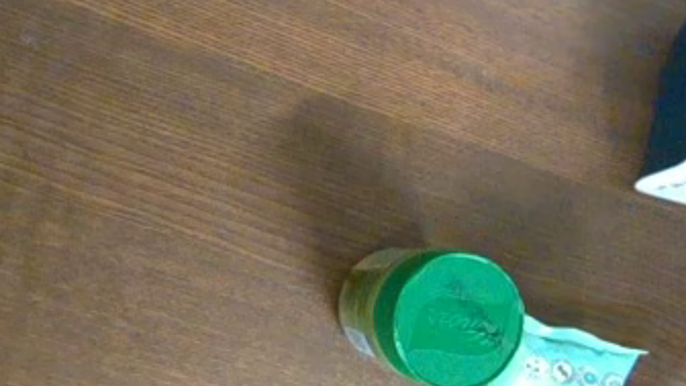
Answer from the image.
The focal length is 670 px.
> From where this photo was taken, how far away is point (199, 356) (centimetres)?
36.1 cm
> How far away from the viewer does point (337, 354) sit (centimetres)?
38.7 cm
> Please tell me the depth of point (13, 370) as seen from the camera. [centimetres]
32.8 cm
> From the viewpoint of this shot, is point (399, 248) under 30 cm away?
No
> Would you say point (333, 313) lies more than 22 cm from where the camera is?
Yes
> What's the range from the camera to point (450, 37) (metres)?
0.424 m
